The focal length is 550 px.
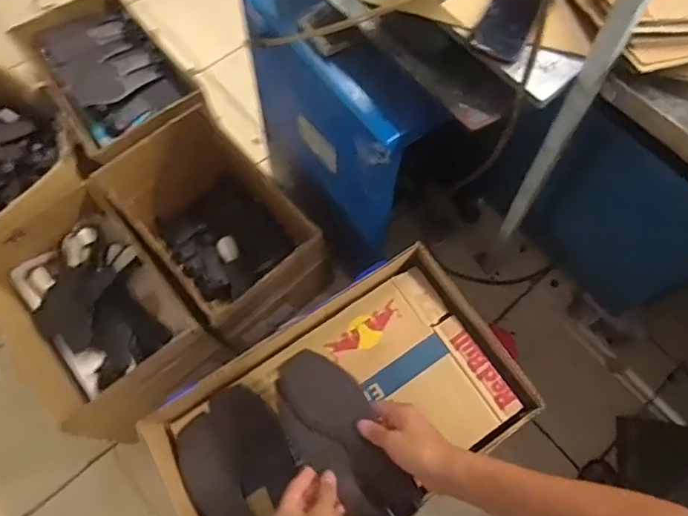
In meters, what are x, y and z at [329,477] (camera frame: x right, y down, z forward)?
(-0.014, 0.246, 0.642)

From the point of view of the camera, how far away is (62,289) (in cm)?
135.6

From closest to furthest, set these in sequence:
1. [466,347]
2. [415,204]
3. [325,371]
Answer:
[325,371] → [466,347] → [415,204]

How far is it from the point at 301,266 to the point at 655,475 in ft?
3.16

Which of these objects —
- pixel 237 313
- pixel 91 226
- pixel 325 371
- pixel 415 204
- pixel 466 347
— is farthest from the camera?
pixel 415 204

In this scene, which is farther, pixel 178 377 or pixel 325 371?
pixel 178 377

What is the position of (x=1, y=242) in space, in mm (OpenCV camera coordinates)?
(-716, -37, 1221)

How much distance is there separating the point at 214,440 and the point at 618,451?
104.0 cm

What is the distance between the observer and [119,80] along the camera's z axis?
1.40 meters

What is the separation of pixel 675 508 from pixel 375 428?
308 mm

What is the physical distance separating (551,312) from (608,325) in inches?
6.39

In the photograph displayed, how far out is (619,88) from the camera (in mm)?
752

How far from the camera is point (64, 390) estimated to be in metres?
1.26

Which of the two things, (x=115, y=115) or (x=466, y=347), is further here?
(x=115, y=115)

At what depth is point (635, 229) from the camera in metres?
1.34

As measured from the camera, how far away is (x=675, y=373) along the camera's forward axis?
1.35 meters

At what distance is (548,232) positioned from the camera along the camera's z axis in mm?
1454

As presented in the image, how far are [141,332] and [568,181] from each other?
1.11 metres

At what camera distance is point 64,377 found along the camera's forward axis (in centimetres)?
127.5

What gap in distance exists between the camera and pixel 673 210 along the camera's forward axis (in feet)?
4.10

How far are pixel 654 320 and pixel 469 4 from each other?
3.461 feet

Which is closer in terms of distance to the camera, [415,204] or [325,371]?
[325,371]

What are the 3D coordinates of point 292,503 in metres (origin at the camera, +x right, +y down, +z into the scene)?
(-0.054, 0.263, 0.619)
